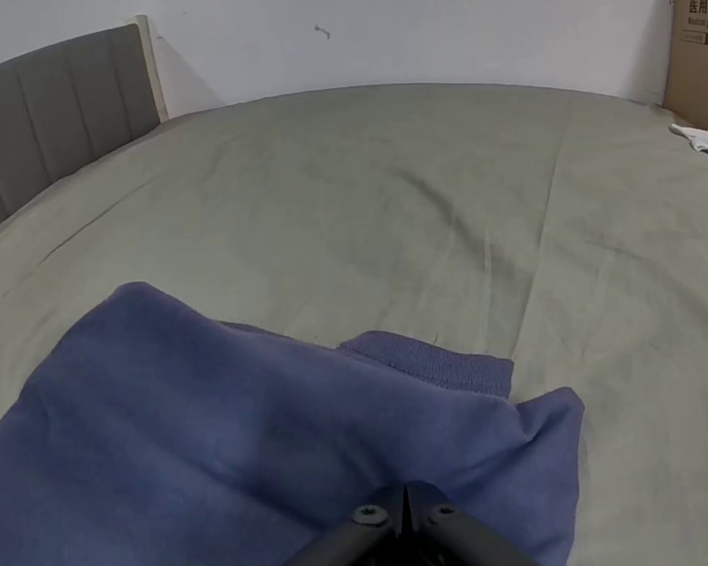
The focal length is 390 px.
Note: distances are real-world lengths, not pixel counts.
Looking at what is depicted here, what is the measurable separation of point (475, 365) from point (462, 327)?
40 mm

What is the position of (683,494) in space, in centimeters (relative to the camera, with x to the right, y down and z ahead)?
(12.3, 7.9, 9.5)

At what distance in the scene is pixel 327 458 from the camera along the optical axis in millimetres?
116

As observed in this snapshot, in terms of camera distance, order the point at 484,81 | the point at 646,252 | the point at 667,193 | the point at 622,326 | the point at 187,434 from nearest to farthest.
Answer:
the point at 187,434
the point at 622,326
the point at 646,252
the point at 667,193
the point at 484,81

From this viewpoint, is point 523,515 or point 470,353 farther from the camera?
point 470,353

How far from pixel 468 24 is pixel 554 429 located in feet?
3.38

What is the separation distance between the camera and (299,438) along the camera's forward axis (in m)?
0.12

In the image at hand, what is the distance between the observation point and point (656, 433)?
0.391 ft

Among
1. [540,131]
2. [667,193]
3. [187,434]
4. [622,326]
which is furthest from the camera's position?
[540,131]

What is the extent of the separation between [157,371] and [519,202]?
27.8cm

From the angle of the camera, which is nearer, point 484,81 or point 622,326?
point 622,326

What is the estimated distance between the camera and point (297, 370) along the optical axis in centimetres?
12.9

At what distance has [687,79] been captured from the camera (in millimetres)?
612

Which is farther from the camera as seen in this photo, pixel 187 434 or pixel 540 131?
pixel 540 131

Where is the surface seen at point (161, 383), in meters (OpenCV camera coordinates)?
(-0.074, 0.036, 0.134)

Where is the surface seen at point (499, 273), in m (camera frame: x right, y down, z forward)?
(0.086, -0.006, 0.220)

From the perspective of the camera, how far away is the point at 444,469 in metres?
0.11

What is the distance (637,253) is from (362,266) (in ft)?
0.62

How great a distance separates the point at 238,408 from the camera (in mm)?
127

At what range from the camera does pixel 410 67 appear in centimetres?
93.9

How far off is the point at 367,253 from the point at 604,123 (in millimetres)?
529

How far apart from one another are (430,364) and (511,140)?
389 mm

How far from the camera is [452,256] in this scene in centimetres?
24.1
